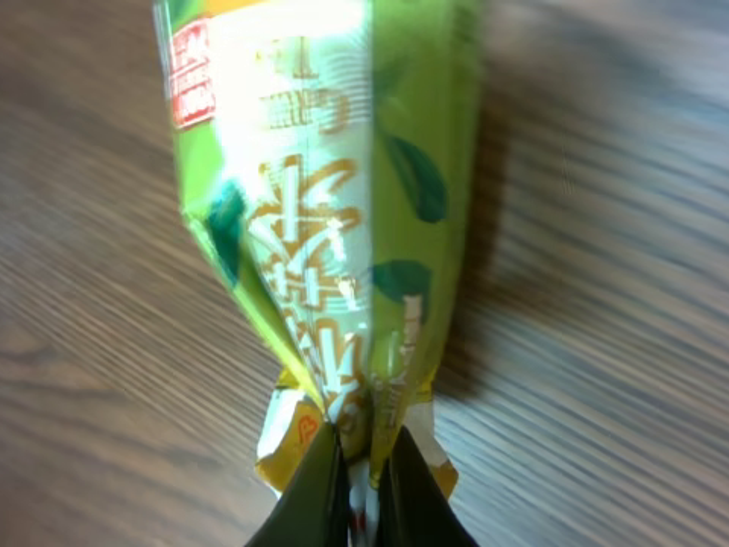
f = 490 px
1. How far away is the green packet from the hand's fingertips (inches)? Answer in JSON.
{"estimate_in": 2.6}
